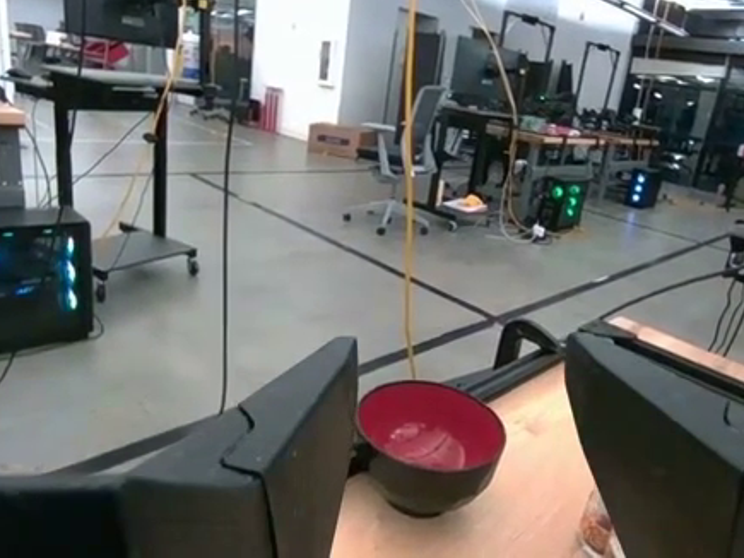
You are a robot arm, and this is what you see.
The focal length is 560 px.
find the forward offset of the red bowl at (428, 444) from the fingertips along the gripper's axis about 25.8cm
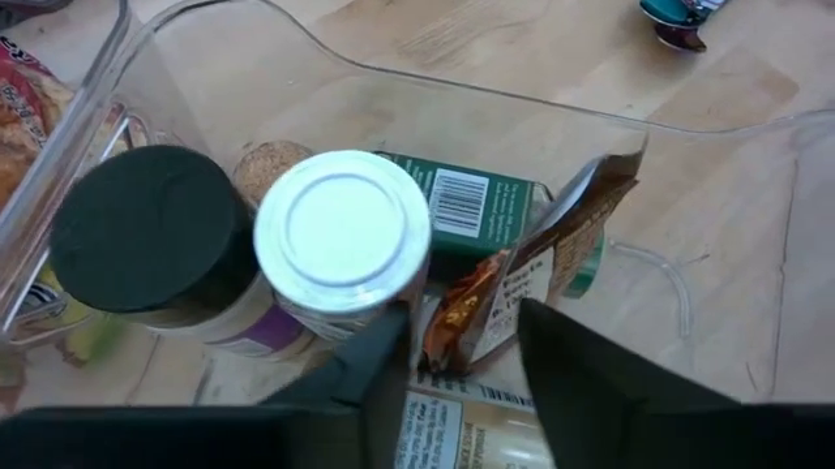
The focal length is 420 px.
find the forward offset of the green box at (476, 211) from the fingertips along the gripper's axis about 8.0cm
